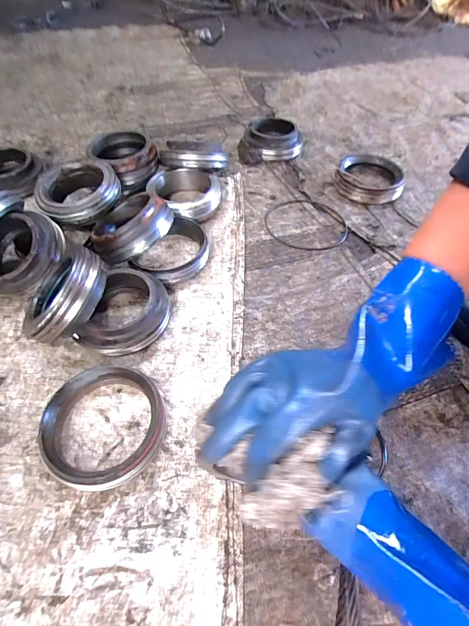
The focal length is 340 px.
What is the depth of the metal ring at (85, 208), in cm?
66.2
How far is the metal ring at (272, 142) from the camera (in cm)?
90.0
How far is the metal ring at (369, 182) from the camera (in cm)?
80.2
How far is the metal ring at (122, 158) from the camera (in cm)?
78.3
